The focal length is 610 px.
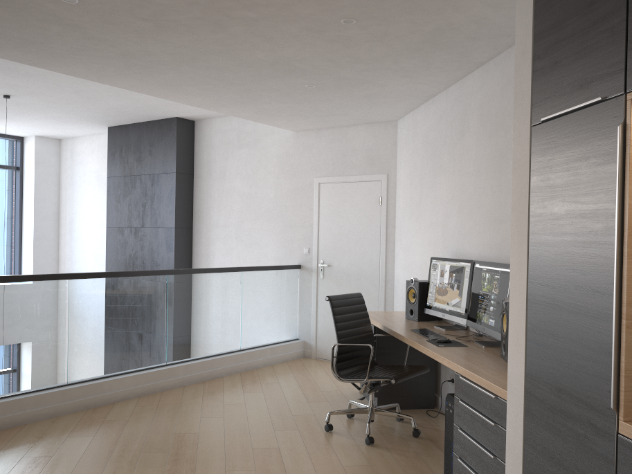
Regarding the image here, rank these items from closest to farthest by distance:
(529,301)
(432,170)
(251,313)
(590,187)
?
(590,187)
(529,301)
(432,170)
(251,313)

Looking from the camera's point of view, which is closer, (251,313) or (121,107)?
(251,313)

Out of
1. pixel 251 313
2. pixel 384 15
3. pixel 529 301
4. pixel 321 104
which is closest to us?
pixel 529 301

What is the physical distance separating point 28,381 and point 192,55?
2733 mm

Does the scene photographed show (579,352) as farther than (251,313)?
No

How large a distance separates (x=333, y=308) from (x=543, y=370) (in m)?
2.22

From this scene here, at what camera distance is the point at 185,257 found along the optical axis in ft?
27.4

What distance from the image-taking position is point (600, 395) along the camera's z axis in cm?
205

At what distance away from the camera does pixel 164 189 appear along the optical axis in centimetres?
832

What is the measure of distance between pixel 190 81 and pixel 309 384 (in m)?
3.00

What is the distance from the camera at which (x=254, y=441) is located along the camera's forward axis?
4.25 metres

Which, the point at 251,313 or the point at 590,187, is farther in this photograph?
the point at 251,313

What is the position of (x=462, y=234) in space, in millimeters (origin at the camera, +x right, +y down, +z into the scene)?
(1141, -21, 4788)

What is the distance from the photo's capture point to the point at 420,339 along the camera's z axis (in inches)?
162

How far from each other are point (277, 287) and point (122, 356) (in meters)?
2.15

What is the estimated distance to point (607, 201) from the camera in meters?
2.05

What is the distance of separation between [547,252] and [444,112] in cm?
303

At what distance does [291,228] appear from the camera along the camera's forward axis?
7.44m

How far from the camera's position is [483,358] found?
3.50 meters

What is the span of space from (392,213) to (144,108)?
3433mm

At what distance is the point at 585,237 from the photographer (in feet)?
7.08

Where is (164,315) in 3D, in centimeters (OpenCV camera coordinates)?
(-141, 73, 570)

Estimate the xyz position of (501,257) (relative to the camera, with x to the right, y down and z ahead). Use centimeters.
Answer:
(125, 14, 411)
